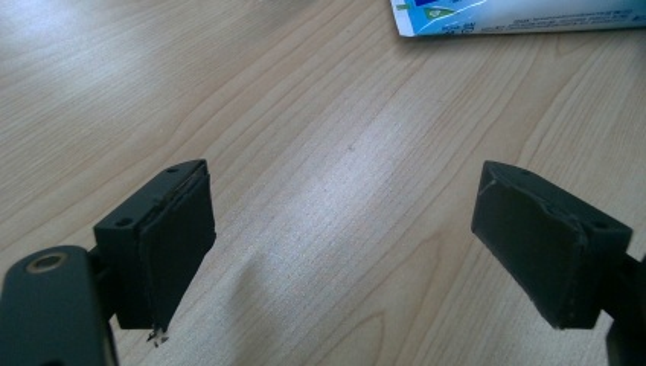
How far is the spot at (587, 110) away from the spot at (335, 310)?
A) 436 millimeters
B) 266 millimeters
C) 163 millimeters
C

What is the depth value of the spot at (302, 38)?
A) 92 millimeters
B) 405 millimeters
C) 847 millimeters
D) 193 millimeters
D

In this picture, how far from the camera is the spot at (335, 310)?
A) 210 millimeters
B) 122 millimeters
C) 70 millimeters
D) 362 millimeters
B

